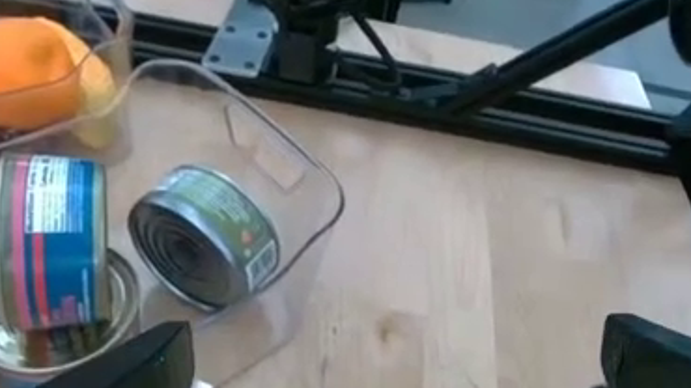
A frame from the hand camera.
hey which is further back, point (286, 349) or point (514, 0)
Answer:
Point (514, 0).
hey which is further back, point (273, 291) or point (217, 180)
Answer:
Point (273, 291).
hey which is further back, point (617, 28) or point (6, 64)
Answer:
Point (617, 28).
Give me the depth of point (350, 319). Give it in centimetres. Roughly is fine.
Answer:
38 cm.
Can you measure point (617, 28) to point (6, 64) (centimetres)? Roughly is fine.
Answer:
43 cm.
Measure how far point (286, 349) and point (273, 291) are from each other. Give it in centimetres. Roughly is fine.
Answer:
4 cm.
